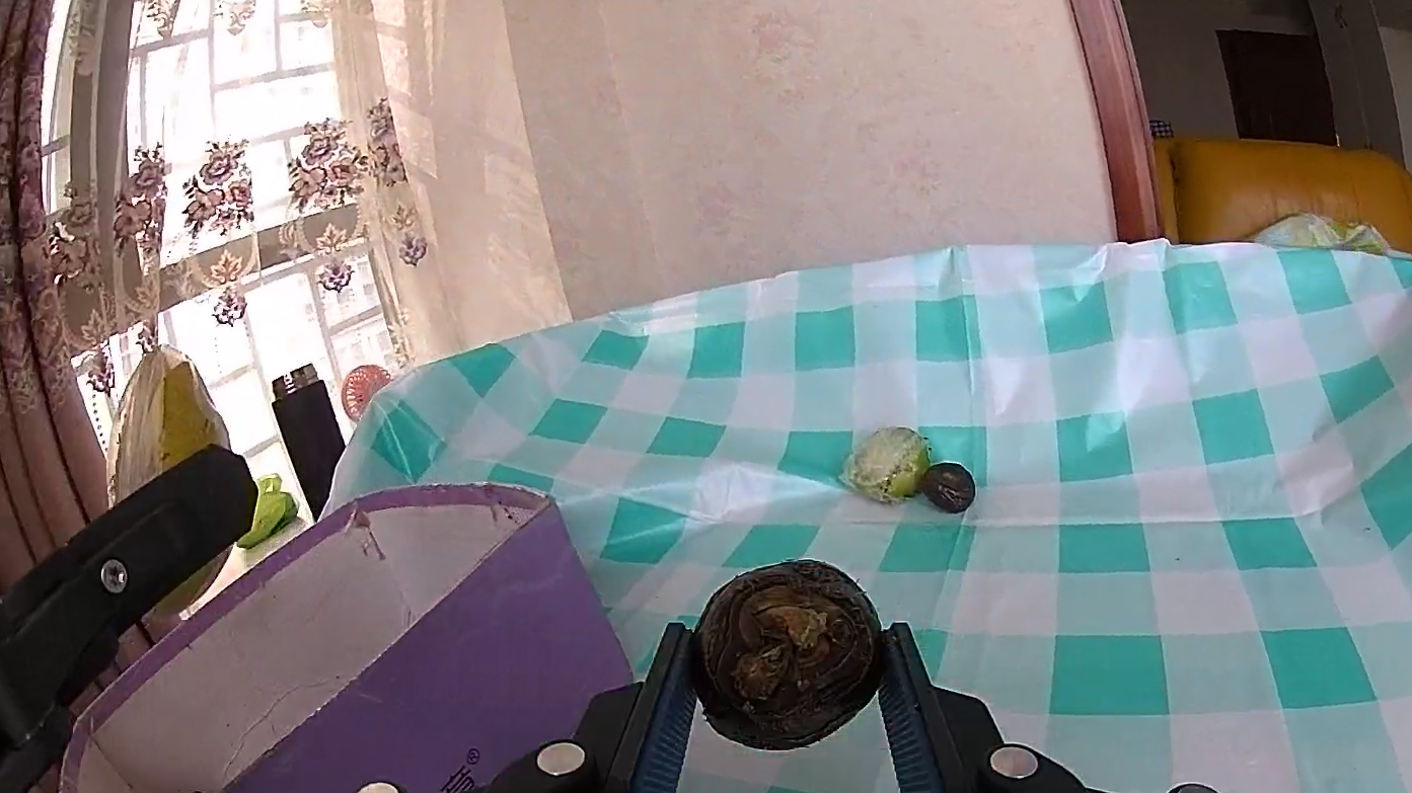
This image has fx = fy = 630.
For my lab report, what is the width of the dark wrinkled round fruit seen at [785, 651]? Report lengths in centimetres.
3.4 centimetres
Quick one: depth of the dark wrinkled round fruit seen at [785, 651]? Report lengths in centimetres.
10.8 centimetres
